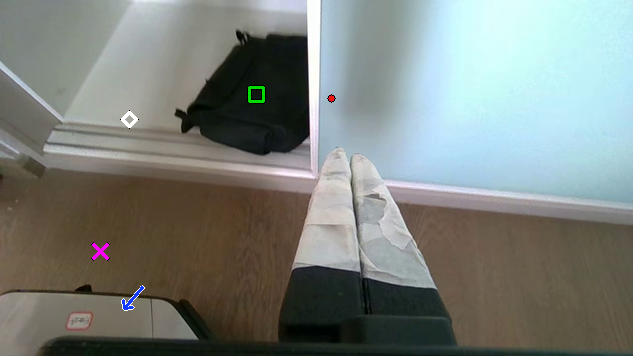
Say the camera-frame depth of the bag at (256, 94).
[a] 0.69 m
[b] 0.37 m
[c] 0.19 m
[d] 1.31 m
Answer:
[a] 0.69 m
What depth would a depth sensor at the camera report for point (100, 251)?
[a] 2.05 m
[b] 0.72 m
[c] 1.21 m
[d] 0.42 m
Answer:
[b] 0.72 m
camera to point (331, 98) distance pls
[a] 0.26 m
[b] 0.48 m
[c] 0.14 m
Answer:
[b] 0.48 m
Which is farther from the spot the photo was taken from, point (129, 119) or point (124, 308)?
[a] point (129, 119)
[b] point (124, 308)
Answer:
[a] point (129, 119)
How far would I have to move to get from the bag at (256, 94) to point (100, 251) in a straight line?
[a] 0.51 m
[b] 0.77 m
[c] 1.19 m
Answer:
[a] 0.51 m
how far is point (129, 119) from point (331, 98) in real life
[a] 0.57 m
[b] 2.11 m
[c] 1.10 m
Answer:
[a] 0.57 m
